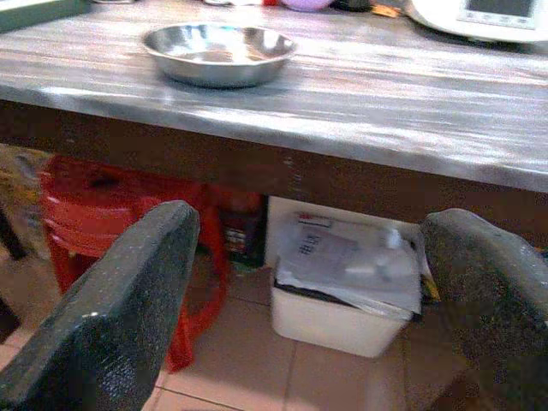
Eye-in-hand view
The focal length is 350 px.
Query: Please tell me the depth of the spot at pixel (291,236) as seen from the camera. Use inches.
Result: Its depth is about 32.9 in.
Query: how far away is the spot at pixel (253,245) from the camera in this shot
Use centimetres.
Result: Somewhere near 105.9 cm.
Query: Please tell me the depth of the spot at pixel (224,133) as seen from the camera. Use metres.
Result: Its depth is about 0.288 m.
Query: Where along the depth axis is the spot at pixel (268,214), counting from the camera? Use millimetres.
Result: 957 mm, roughly.
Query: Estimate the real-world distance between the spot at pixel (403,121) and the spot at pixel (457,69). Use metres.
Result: They're about 0.208 m apart.
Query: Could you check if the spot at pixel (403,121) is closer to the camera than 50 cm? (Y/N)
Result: Y
